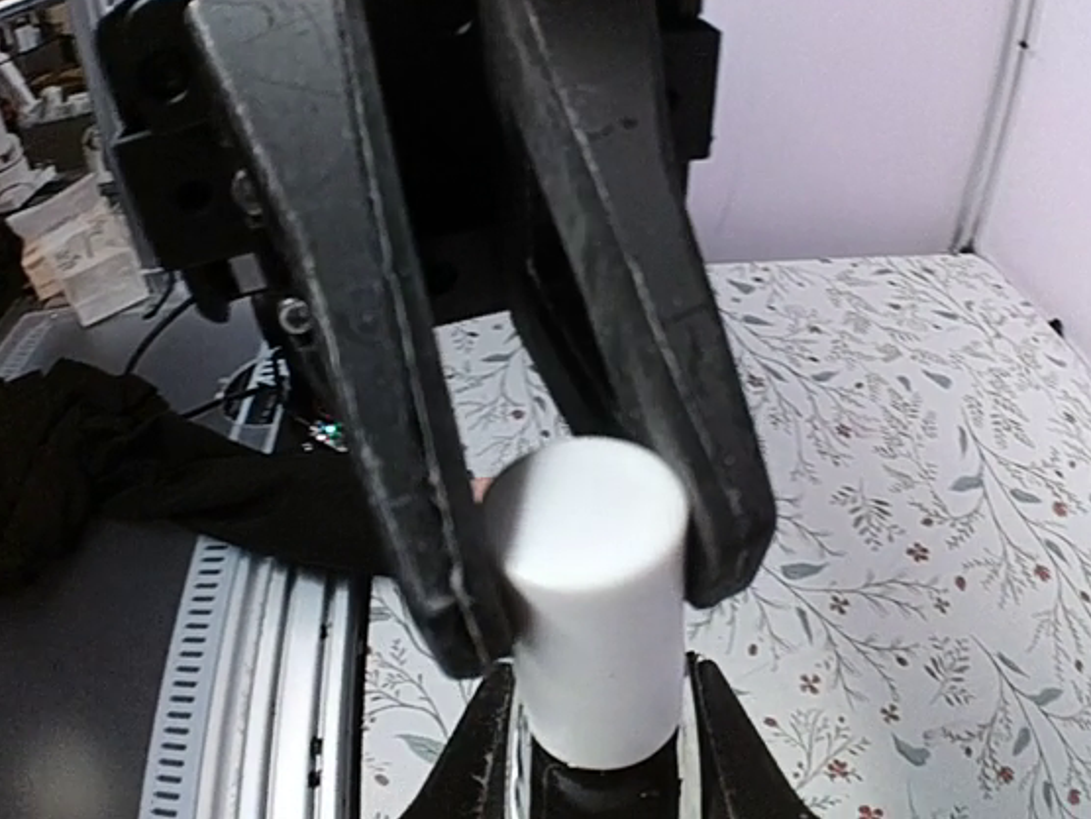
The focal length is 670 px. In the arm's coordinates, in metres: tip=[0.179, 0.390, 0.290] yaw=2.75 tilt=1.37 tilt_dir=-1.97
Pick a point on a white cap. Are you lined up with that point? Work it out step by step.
White cap: pixel (589, 513)
Spot straight below the gripper: (603, 689)
Offset right in the image ≈ -0.001 m
Offset up in the image ≈ -0.012 m (measured parallel to the ground, though from here the point appears above the landing spot)
Image right, in the arm's axes = (cos(yaw), sin(yaw)) = (cos(2.75), sin(2.75)) = (-0.924, 0.382)
Image up, in the arm's axes = (-sin(yaw), cos(yaw)) = (-0.382, -0.924)
Move = offset right × image right + offset up × image up = -0.001 × (-0.924, 0.382) + (-0.012) × (-0.382, -0.924) = (0.006, 0.011) m
Goal = tip + move = (0.179, 0.390) + (0.006, 0.011) = (0.185, 0.401) m
Distance to move = √(0.006² + 0.011²) = 0.013 m
Lined up (within 0.02 m)? 0.013 < 0.02, so yes
